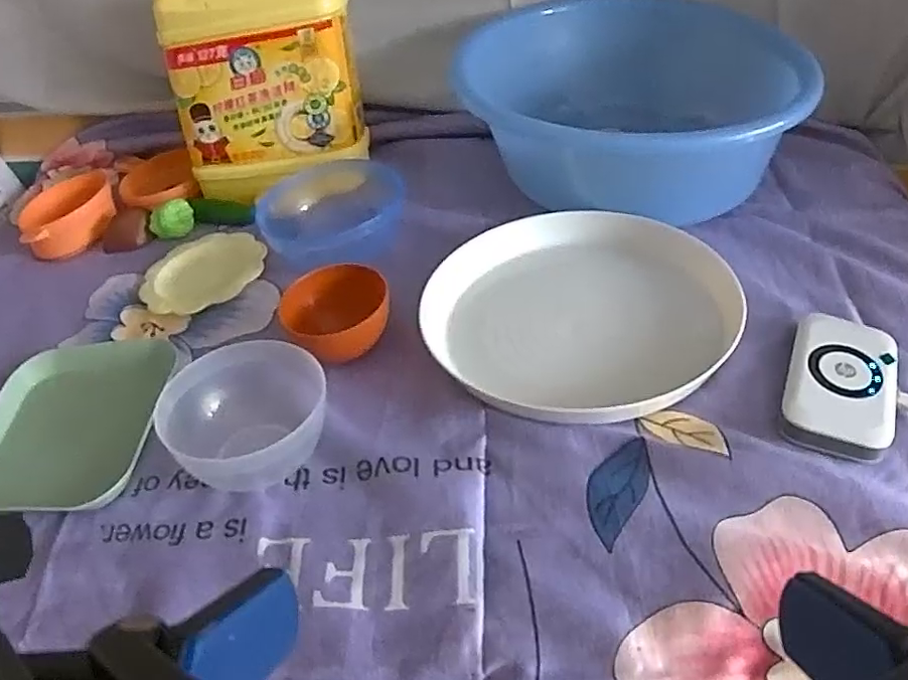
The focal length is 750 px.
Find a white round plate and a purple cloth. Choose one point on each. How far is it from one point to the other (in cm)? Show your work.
White round plate: at (572, 316), depth ≈ 45.1 cm
Purple cloth: at (494, 574), depth ≈ 32.5 cm
Offset in the image plane ≈ 13.4 cm
Depth offset = 45.1 - 32.5 = 12.6 cm
Total distance = sqrt(offset in the image plane^2 + depth offset^2) = sqrt(13.4^2 + 12.6^2) = 18.4 cm
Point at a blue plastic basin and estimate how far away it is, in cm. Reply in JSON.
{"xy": [656, 107], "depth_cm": 63.3}
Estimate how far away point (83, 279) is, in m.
0.52
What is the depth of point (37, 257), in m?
0.55
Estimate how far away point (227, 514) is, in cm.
35.2
